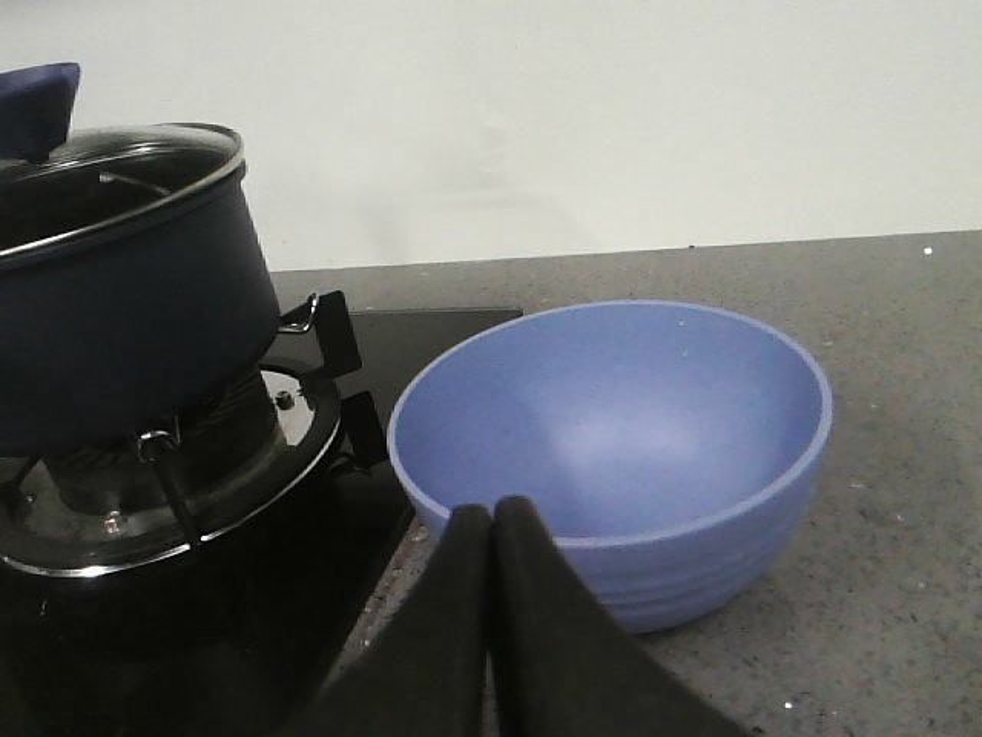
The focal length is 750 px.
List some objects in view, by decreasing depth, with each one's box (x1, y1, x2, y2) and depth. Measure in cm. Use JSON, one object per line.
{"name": "blue plastic bowl", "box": [388, 301, 832, 633], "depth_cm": 31.6}
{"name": "black gas stove", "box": [0, 310, 519, 737], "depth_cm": 30.1}
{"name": "black cooking pot", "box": [0, 64, 278, 456], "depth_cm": 29.1}

